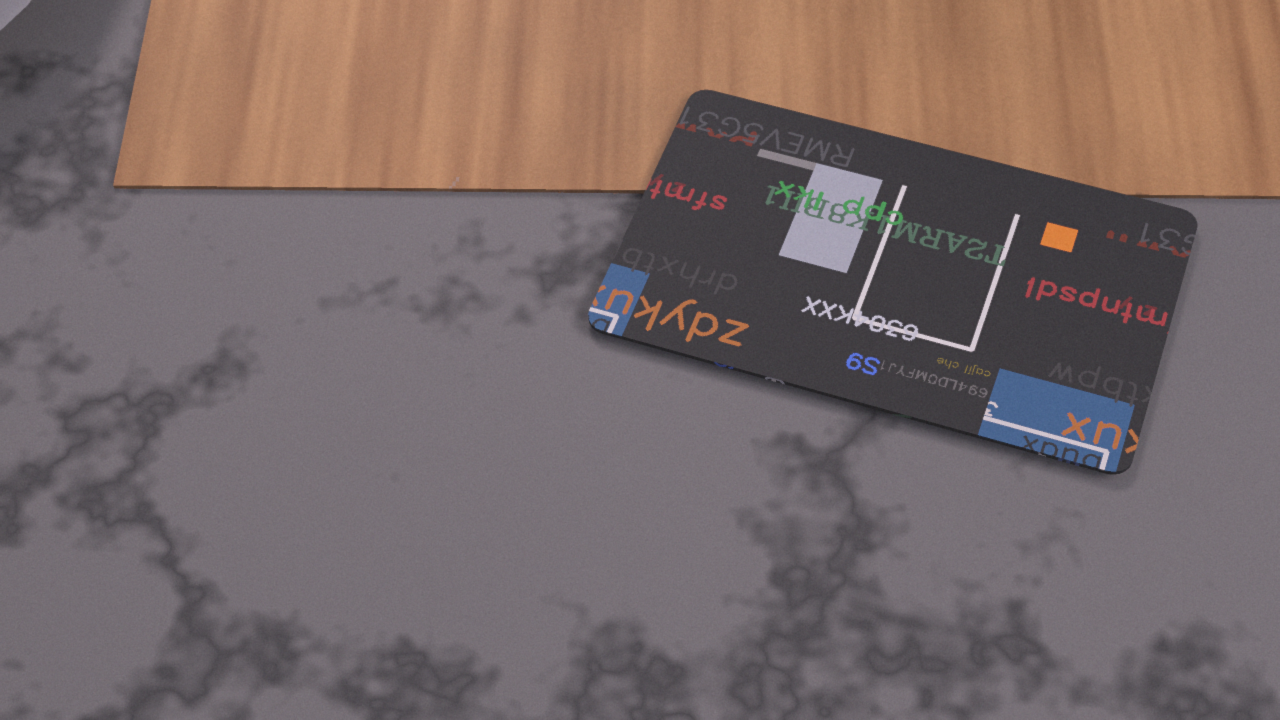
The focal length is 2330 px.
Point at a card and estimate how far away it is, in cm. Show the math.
Pixel: (902, 278)
Endpoints: (640, 201), (1163, 346)
Size in the image = sqrt((1163 - 640)^2 + (346 - 201)^2) = 543 px
True size: about 8.6 cm
Depth = focal length * true size / size in the image = 2330 * 8.6 / 543 = 36.9 cm
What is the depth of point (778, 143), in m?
0.384
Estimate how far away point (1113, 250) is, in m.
0.369
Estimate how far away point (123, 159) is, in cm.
38.4
